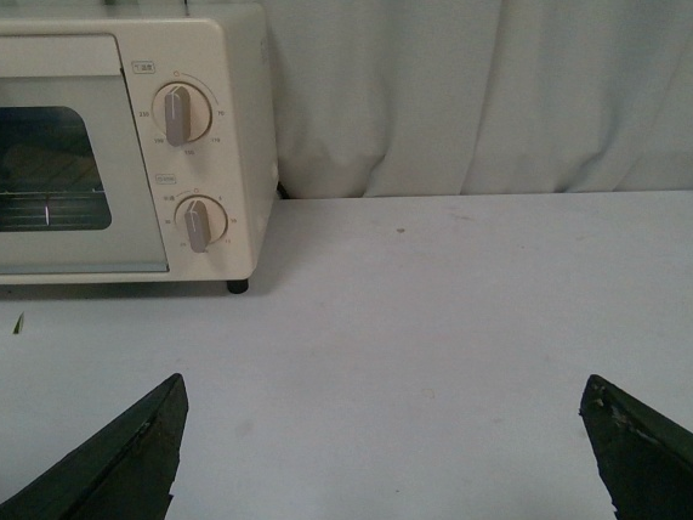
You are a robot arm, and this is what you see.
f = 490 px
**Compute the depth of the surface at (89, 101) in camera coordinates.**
29.4 centimetres.

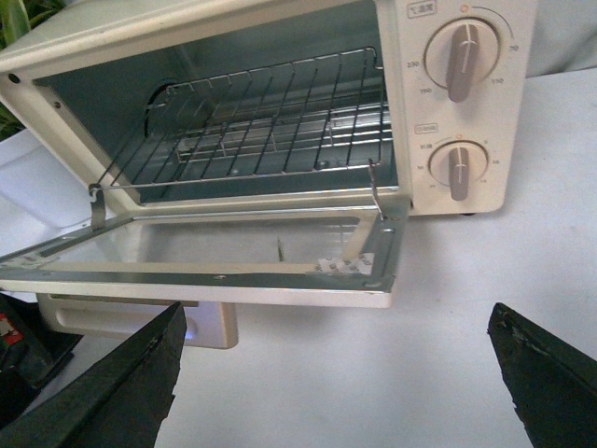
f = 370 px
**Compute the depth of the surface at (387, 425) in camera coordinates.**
22.5 centimetres.

